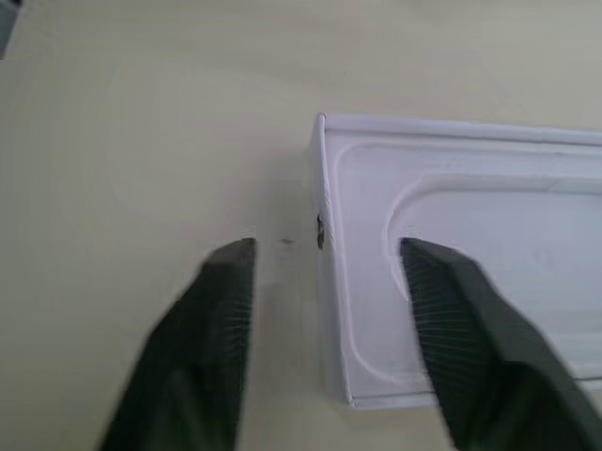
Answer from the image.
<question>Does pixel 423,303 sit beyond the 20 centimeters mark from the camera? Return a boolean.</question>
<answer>False</answer>
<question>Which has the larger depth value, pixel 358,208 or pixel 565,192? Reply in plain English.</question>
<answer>That's pixel 565,192.</answer>
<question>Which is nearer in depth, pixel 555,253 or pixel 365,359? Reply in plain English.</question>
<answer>Pixel 365,359, it seems.</answer>
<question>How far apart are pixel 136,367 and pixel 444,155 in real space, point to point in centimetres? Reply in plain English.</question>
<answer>Just about 11.4 centimeters.</answer>
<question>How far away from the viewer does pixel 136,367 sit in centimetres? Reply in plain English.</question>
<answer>The depth is 6.3 centimeters.</answer>
